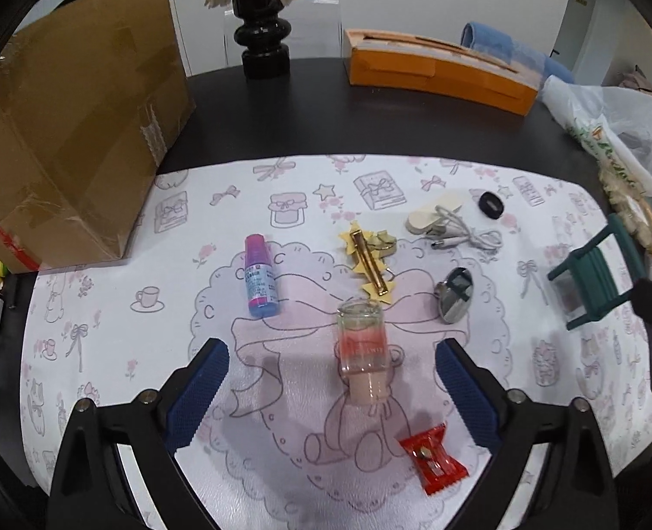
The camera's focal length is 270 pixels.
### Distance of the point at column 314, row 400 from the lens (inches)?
Roughly 5.6 in.

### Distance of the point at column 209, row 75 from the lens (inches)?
Roughly 14.7 in.

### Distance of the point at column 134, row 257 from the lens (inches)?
Roughly 7.4 in.

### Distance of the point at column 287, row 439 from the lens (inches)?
Roughly 5.1 in.

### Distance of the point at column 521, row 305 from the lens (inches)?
Roughly 6.5 in.

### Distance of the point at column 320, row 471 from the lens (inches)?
Roughly 4.7 in.

